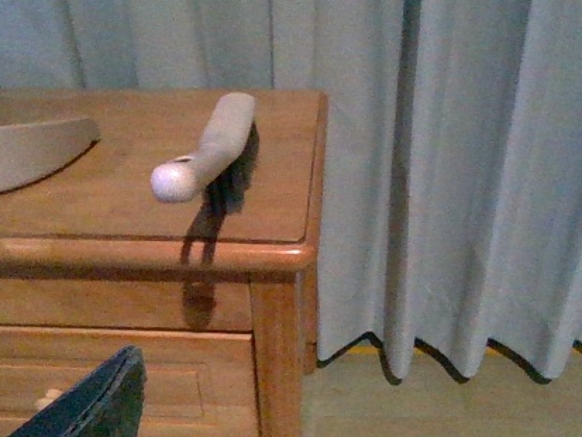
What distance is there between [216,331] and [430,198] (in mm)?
480

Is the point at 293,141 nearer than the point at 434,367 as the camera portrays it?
Yes

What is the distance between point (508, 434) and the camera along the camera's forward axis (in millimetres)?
885

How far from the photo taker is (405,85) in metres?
0.761

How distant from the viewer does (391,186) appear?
87.1cm

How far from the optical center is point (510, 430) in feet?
2.930

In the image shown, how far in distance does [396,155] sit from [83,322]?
509mm

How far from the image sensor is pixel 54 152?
54.3cm

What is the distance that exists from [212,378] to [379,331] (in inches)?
22.64

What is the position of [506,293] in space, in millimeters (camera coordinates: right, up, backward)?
(373, -130, -945)

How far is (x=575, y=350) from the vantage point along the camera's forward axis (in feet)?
3.409

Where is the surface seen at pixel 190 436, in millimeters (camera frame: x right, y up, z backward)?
(-100, -218, -557)

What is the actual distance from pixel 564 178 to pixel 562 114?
0.338ft

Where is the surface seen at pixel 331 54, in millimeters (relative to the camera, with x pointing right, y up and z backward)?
(56, 222, -767)

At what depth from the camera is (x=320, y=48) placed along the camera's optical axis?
2.527ft

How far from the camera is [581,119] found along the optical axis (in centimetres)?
76.3

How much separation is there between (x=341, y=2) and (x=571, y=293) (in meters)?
0.577

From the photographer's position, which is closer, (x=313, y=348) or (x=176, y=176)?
(x=176, y=176)

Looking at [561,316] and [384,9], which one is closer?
[384,9]

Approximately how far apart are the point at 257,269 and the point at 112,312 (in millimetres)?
142

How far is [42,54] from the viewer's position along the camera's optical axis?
2.599 feet

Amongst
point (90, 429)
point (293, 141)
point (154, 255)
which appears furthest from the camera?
point (293, 141)

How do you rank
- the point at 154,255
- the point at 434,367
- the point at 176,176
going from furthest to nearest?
the point at 434,367 → the point at 154,255 → the point at 176,176
